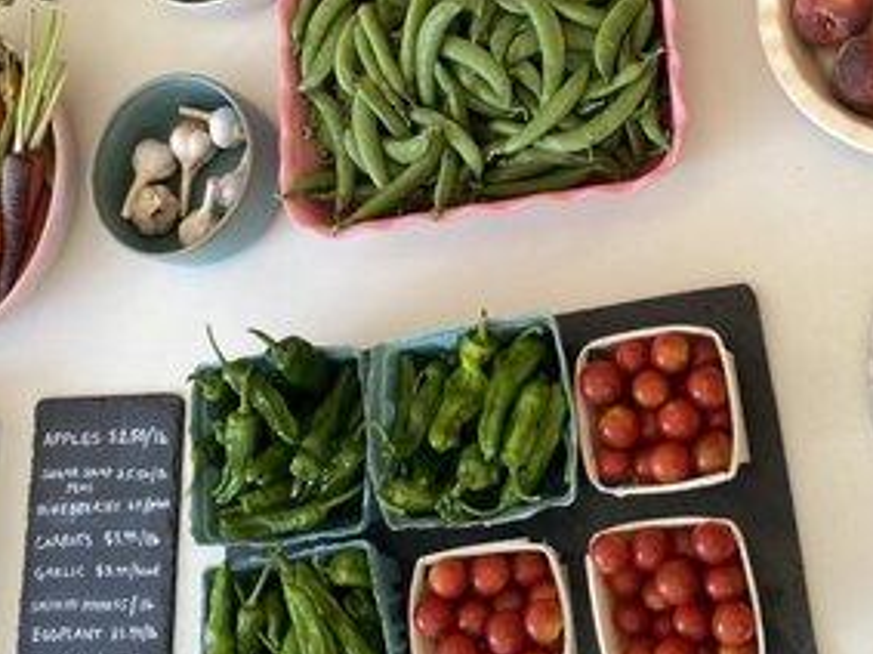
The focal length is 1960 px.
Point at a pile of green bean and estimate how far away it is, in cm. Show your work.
Position in the image: (482, 69)
Endpoints: (310, 118), (658, 16)
Apparent span = √((658 - 310)² + (118 - 16)²) = 363 px
Physical span ≈ 25.3 cm
Depth = focal length · physical span / apparent span = 1960 · 25.3 / 363 = 136.6 cm
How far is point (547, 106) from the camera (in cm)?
133.7
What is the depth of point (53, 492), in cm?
146.6
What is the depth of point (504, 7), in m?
1.357
